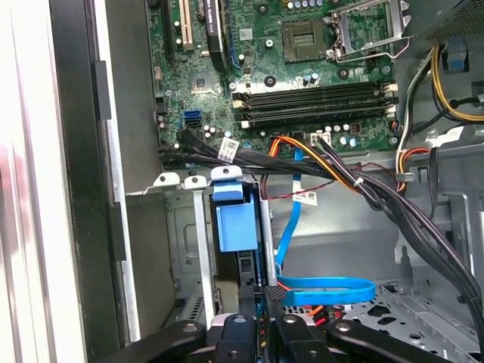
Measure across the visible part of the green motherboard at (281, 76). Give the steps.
Physical size ≈ 24.2 cm
Opposite edges: (153, 76), (392, 76)
Size in the image = 392 − 153 = 239 px
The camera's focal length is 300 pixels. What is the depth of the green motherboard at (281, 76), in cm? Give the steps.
Distance = focal length × physical size / size in the image = 300 × 24.2 / 239 = 30.4 cm
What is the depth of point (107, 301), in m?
0.155
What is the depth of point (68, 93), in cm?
15.4
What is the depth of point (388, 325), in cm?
24.6
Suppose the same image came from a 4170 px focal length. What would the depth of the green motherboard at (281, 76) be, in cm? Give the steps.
Distance = focal length × physical size / size in the image = 4170 × 24.2 / 239 = 422.2 cm
